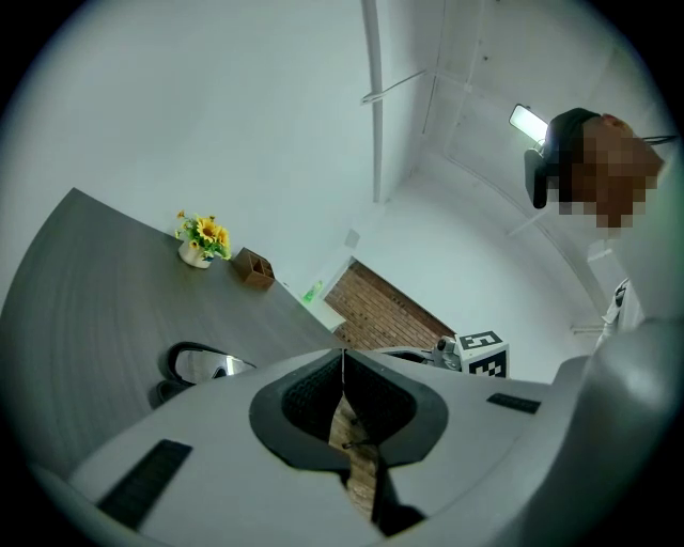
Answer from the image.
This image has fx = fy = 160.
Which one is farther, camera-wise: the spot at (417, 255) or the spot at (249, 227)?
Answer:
The spot at (417, 255).
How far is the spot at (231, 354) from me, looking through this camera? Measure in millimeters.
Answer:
310 millimetres.
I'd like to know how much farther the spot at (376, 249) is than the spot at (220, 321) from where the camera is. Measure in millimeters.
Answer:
1555 millimetres.
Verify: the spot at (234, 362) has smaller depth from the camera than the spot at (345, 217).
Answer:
Yes.
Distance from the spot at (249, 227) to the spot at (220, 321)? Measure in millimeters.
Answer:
559 millimetres.
